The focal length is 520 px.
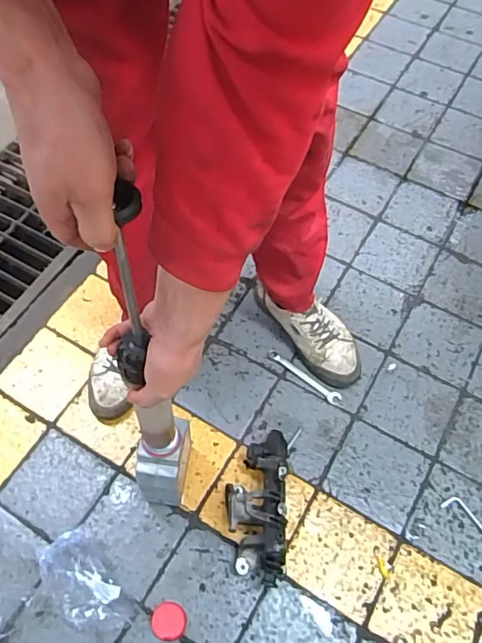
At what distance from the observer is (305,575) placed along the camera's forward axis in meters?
0.820

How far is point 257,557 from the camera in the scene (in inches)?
31.43

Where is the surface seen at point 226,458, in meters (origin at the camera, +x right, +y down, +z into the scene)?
(-0.026, 0.245, 0.912)

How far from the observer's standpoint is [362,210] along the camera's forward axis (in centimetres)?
124.1

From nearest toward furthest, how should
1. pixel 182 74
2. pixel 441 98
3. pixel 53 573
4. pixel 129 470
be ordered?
pixel 182 74 < pixel 53 573 < pixel 129 470 < pixel 441 98

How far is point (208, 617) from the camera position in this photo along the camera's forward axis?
0.781 meters

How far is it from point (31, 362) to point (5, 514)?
283mm

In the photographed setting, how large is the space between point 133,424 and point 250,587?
0.337m

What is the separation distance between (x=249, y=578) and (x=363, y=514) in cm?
22.2

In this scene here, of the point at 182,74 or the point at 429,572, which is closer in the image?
the point at 182,74

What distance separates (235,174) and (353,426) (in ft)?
2.336

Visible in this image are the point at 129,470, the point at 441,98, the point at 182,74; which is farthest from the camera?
the point at 441,98

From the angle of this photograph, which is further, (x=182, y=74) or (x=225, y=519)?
(x=225, y=519)

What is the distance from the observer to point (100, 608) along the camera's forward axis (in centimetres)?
77.1

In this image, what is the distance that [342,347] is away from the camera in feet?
3.239

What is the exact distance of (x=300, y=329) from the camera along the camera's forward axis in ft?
3.216

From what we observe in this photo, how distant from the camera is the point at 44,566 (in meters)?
0.792

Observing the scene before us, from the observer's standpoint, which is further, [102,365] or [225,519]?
[102,365]

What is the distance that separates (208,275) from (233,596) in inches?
23.77

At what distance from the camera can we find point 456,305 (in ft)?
3.654

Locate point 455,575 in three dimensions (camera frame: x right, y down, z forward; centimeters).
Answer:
(34.4, 41.1, 83.5)

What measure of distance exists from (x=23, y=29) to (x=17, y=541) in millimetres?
786

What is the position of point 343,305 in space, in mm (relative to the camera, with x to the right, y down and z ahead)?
(214, -33, 1099)
